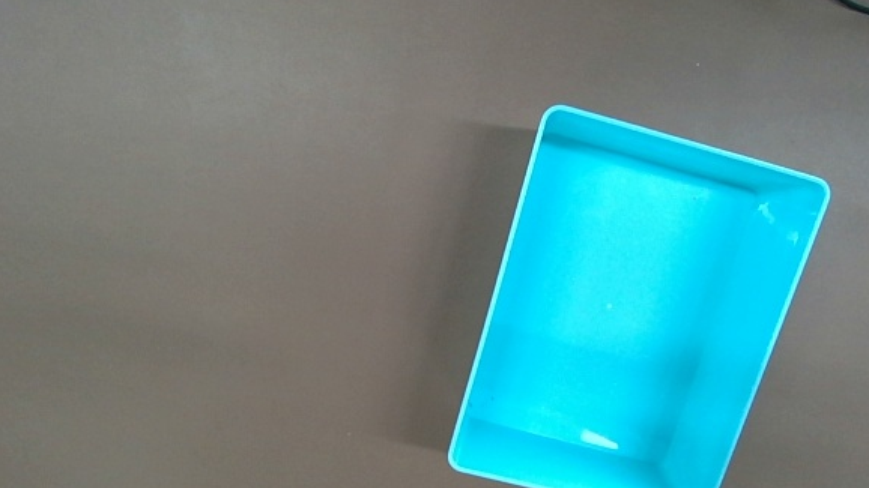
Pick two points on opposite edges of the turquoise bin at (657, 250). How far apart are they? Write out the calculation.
Actual size ~ 25.1 cm
Edge pixels: (496, 283), (767, 359)
Apparent size = sqrt((767 - 496)**2 + (359 - 283)**2) = 281 px
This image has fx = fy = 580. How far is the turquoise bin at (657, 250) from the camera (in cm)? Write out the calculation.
Depth = focal length * actual size / apparent size = 580 * 25.1 / 281 = 51.8 cm
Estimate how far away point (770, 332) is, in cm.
46.8
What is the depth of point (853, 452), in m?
0.61
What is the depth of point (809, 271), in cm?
57.6
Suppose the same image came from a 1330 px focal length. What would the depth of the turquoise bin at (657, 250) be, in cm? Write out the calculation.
Depth = focal length * actual size / apparent size = 1330 * 25.1 / 281 = 118.8 cm
